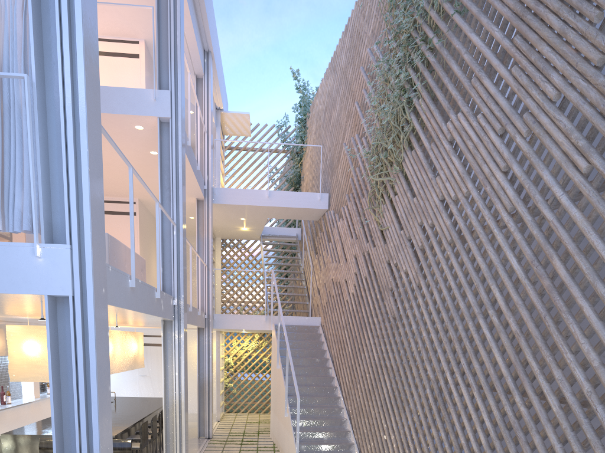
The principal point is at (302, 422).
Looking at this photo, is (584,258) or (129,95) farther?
(129,95)

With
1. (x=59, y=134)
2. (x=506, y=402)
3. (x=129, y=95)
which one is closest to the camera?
(x=59, y=134)

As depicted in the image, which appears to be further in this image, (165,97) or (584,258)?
(165,97)

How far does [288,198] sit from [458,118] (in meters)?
3.07

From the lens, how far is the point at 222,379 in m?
7.04

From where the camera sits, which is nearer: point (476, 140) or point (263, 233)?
point (476, 140)

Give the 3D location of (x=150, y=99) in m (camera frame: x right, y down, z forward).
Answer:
(-1.00, -2.13, 3.21)

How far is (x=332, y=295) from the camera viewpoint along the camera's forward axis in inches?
199

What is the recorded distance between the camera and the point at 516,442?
212cm

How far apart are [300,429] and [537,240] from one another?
8.93 ft

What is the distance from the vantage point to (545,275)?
6.08 ft

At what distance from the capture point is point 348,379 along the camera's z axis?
14.8 ft

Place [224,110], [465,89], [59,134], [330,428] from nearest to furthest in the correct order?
[59,134], [465,89], [330,428], [224,110]

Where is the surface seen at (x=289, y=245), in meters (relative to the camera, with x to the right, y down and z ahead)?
(-0.19, -2.49, 6.83)

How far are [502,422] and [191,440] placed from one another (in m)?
3.83

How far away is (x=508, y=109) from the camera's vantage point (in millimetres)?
2064

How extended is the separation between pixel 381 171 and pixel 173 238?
61.9 inches

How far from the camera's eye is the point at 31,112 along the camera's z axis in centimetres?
163

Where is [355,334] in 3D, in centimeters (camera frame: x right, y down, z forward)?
(47, -77, 429)

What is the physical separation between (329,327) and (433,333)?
255 cm

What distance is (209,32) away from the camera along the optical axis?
456 cm

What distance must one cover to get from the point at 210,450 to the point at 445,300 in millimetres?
2896

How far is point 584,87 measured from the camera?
5.40 feet
